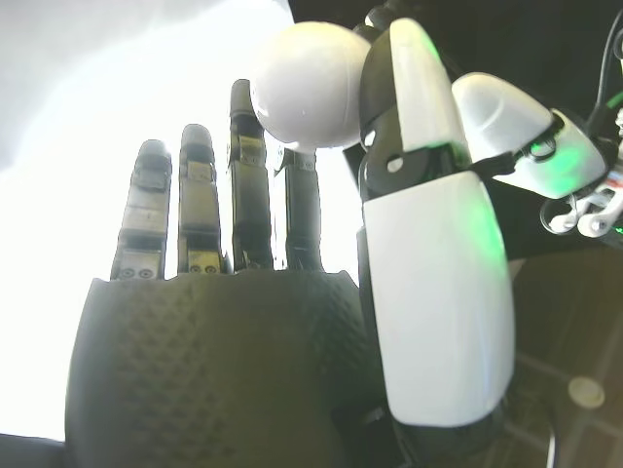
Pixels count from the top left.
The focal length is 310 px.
range to the spot at pixel 3,173: 10.6 inches
range to the spot at pixel 57,170: 11.5 inches
range to the spot at pixel 8,301: 11.6 inches
range to the spot at pixel 31,317: 12.2 inches
range to the spot at pixel 183,107: 13.3 inches
range to the spot at pixel 51,114: 11.0 inches
